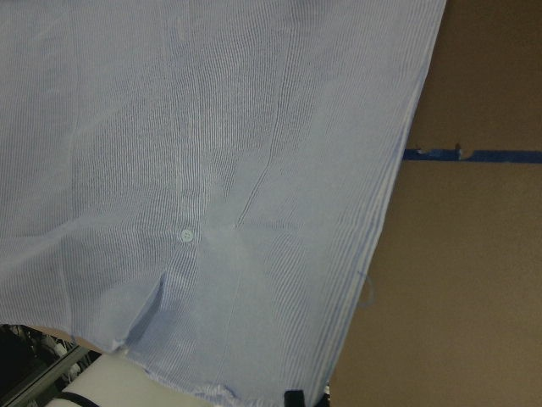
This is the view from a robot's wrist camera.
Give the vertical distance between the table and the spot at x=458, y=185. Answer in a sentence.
Its height is 0.0 cm.
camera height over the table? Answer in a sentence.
The camera is at 34.5 cm.
